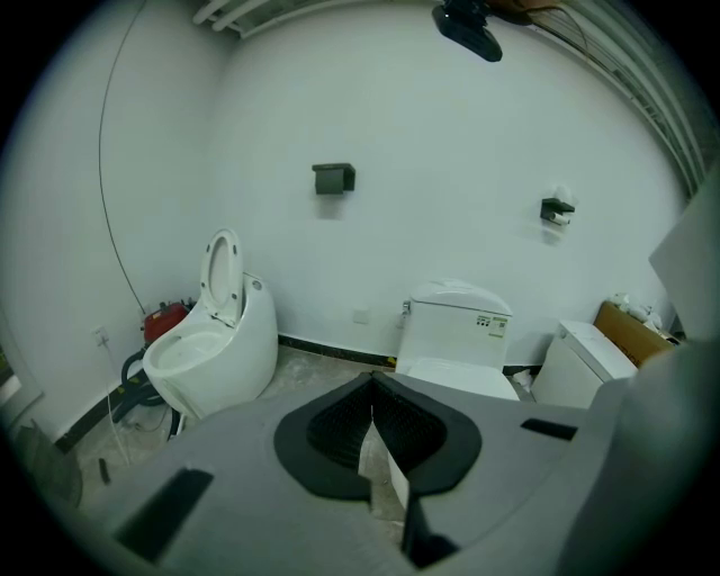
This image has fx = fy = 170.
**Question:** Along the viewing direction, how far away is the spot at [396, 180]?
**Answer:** Roughly 689 millimetres.

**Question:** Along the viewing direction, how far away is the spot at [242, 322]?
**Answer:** Roughly 591 millimetres.

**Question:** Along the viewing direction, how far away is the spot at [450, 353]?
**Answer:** Roughly 549 millimetres.

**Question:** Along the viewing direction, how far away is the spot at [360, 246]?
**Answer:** Roughly 822 millimetres.

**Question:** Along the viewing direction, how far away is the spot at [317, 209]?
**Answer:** Roughly 798 millimetres.

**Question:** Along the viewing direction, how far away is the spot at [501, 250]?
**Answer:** Roughly 692 millimetres.

